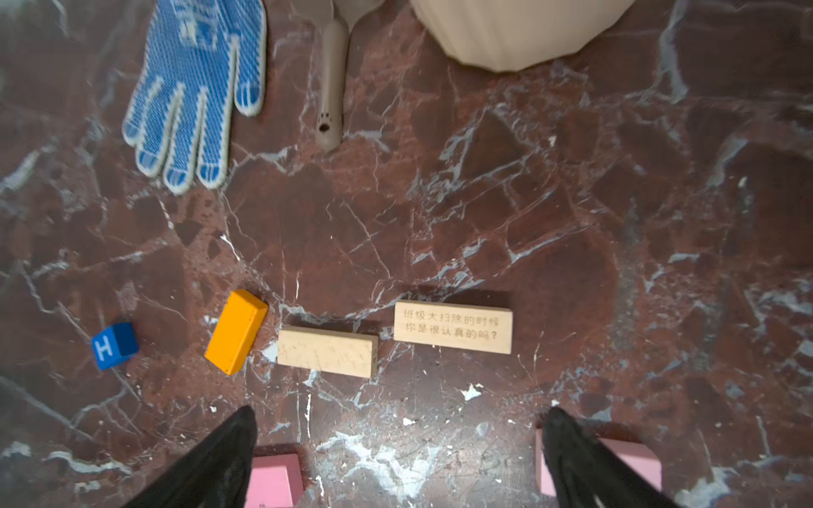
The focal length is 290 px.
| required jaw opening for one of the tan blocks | 1.1in. |
